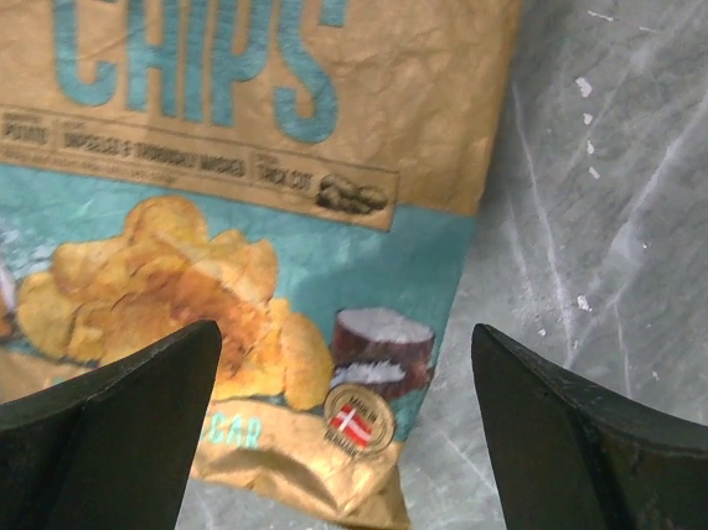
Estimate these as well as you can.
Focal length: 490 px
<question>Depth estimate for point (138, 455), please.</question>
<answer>about 10.0 centimeters</answer>
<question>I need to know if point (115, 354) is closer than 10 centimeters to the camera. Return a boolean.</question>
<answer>false</answer>
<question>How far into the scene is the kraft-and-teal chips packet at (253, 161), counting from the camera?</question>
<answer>about 16.9 centimeters</answer>
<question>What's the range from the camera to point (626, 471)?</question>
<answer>about 6.1 centimeters</answer>
